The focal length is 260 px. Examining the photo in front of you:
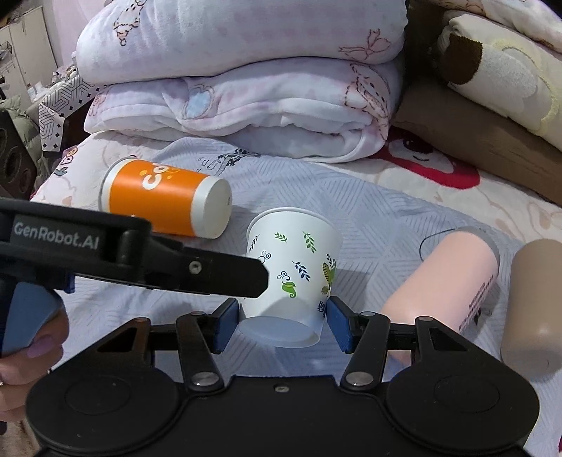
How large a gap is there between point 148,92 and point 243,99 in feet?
0.690

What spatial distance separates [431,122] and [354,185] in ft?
0.611

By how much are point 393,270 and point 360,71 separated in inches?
10.16

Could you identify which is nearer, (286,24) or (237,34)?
(286,24)

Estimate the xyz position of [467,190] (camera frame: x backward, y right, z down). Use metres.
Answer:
(-0.307, 0.274, -0.079)

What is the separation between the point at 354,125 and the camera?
0.296 m

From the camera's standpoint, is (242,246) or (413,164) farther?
(413,164)

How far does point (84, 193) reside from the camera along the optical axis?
1.225ft

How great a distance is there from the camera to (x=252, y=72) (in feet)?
0.991

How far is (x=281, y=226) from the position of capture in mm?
152

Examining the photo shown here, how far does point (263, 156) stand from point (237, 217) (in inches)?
4.87

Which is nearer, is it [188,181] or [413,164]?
[188,181]

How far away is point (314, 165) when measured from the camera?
315mm

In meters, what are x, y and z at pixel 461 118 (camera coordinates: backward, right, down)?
(-0.289, 0.270, -0.188)

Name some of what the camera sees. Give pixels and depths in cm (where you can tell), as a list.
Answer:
- beige tumbler (534, 302)
- pink tumbler (453, 278): 15.2 cm

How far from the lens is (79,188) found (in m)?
0.385

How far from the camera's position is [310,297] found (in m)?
0.133

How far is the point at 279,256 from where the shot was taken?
141 mm
